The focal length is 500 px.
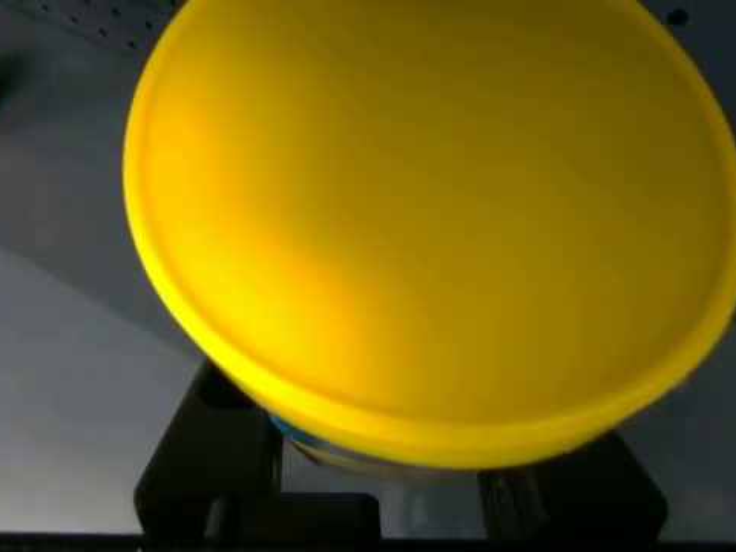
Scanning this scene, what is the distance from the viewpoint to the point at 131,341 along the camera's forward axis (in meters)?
0.243

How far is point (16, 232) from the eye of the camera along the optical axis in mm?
268

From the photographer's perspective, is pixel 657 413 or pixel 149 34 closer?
pixel 657 413

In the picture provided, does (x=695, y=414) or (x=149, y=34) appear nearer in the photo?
(x=695, y=414)

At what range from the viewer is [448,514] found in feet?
0.715

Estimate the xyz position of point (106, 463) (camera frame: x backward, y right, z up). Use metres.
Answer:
(-0.220, -0.119, -0.086)

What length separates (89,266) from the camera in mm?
260

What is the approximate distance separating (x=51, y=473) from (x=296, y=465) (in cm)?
11.5

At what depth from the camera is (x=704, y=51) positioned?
0.165 metres

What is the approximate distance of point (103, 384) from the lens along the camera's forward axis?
0.235 metres

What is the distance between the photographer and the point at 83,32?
0.328 m

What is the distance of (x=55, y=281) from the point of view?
0.256 metres

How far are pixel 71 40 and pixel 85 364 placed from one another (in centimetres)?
23.2

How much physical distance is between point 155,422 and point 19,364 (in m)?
0.079

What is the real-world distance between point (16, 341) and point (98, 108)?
152 millimetres

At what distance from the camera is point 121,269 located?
0.260m

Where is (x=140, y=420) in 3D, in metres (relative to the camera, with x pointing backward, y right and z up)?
(-0.228, -0.107, -0.068)

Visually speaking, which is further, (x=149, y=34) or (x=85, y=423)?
(x=149, y=34)

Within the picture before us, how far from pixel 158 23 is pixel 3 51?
129 mm

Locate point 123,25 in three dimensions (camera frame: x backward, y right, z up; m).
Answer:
(-0.302, -0.151, 0.155)

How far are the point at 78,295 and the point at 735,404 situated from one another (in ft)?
1.055
